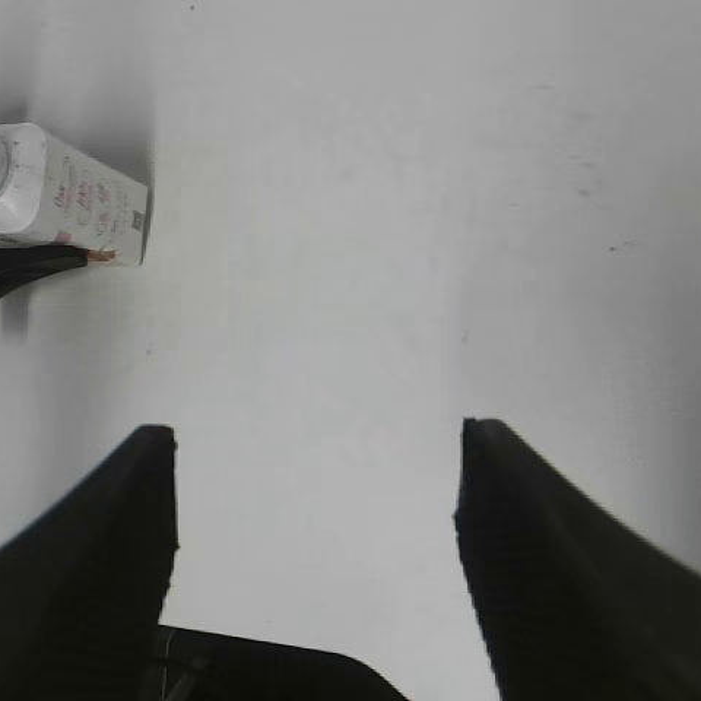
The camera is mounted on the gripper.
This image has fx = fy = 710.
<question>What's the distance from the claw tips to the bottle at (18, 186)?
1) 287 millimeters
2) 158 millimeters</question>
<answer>1)</answer>
